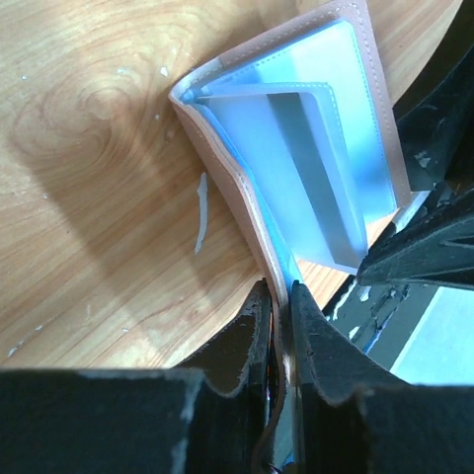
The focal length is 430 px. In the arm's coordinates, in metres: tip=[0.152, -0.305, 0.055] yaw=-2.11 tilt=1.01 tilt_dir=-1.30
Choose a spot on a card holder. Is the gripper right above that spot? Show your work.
Card holder: at (282, 106)
Where the gripper would land: (195, 263)
Error right in the image ≈ -0.001 m
Error up in the image ≈ 0.062 m
Image right, in the arm's axes = (cos(yaw), sin(yaw)) = (cos(-2.11), sin(-2.11)) = (-0.513, -0.858)
Image up, in the arm's axes = (-sin(yaw), cos(yaw)) = (0.858, -0.513)
Move = error right · image right + error up · image up = -0.001 · (-0.513, -0.858) + 0.062 · (0.858, -0.513) = (0.054, -0.031) m
New position = tip + move = (0.152, -0.305) + (0.054, -0.031) = (0.206, -0.336) m
Distance to move = √(0.054² + (-0.031)²) = 0.062 m
Lined up (within 0.02 m)? 0.062 ≥ 0.02, so no
